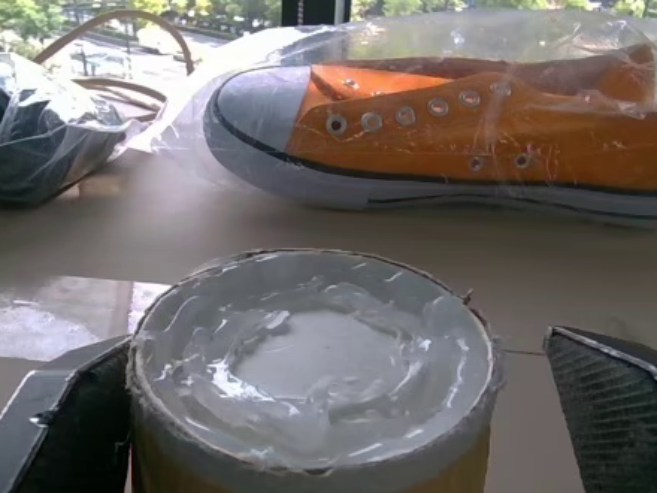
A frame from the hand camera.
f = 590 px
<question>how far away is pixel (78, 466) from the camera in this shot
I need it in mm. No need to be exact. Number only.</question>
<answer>67</answer>
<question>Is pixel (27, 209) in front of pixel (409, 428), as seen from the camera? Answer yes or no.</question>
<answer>No.</answer>
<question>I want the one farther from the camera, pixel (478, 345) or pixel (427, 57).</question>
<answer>pixel (427, 57)</answer>
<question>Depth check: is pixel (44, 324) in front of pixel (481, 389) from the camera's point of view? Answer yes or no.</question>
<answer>No.</answer>
